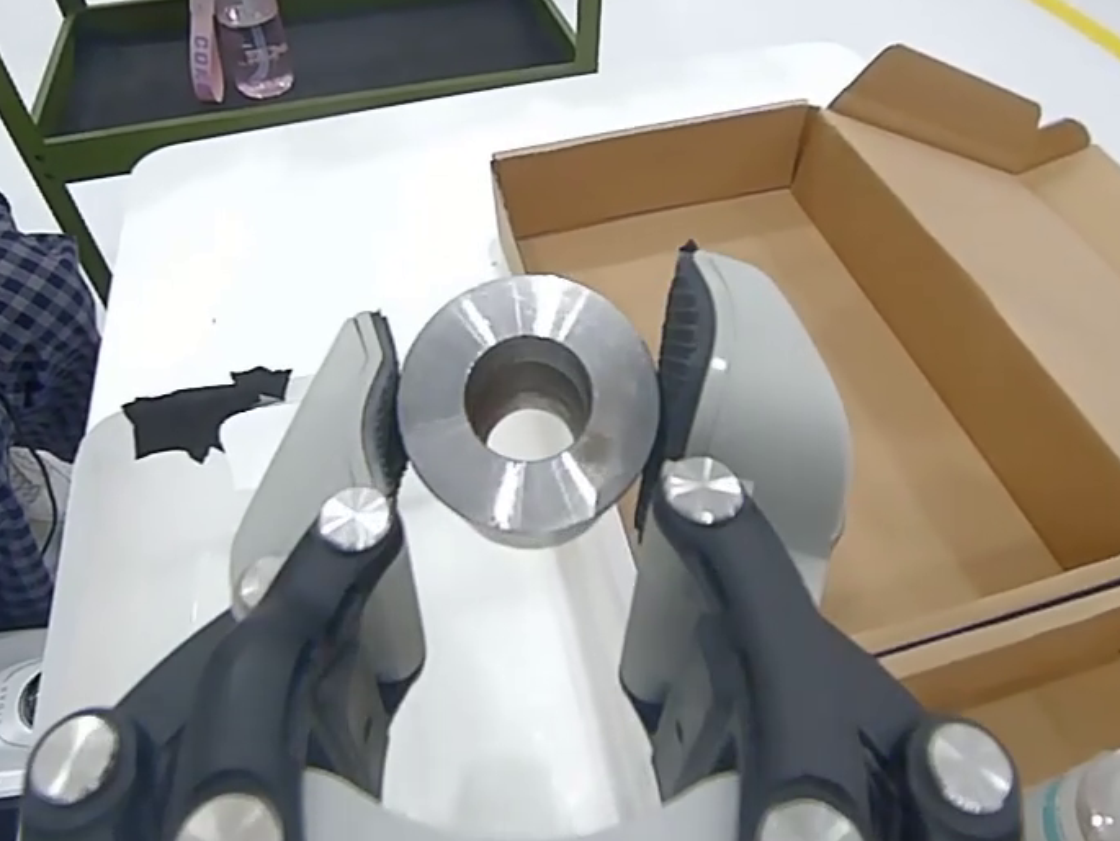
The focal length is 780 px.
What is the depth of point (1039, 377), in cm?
34.6
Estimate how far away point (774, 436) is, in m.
0.101
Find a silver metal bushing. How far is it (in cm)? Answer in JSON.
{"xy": [535, 341], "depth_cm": 11.6}
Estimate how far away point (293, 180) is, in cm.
57.0
